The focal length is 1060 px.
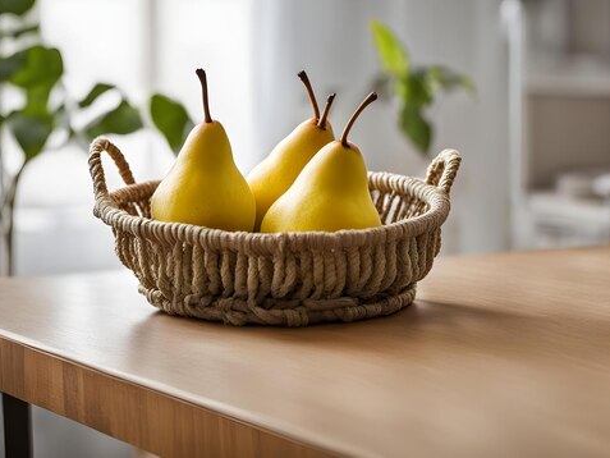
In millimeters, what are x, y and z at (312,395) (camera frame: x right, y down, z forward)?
(4, 91, 578)

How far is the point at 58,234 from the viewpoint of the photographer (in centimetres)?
234

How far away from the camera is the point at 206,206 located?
2.64ft

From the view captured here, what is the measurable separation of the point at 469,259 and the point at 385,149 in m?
1.72

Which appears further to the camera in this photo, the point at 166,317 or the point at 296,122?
the point at 296,122

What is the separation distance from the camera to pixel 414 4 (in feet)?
9.59

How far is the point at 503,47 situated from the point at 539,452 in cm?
278

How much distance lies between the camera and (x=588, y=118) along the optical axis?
357 centimetres

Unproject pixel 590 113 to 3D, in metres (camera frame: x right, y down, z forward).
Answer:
(0.96, -0.39, 3.57)

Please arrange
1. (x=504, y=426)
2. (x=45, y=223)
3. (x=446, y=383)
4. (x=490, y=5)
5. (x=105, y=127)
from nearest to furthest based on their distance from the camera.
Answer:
(x=504, y=426)
(x=446, y=383)
(x=105, y=127)
(x=45, y=223)
(x=490, y=5)

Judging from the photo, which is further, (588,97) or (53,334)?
(588,97)

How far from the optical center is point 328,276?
768mm

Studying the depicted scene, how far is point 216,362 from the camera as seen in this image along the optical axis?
0.67 m

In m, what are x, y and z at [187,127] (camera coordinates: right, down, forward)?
(-0.24, -0.20, 2.11)

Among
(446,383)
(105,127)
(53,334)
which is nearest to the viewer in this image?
(446,383)

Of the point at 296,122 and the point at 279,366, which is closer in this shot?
the point at 279,366

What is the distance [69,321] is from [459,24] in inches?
93.4

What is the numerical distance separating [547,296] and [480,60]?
2251mm

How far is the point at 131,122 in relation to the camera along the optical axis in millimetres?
1980

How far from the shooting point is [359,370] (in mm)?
641

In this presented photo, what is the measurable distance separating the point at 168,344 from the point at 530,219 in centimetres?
261

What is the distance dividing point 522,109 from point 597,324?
2.58m

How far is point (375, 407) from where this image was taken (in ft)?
1.80
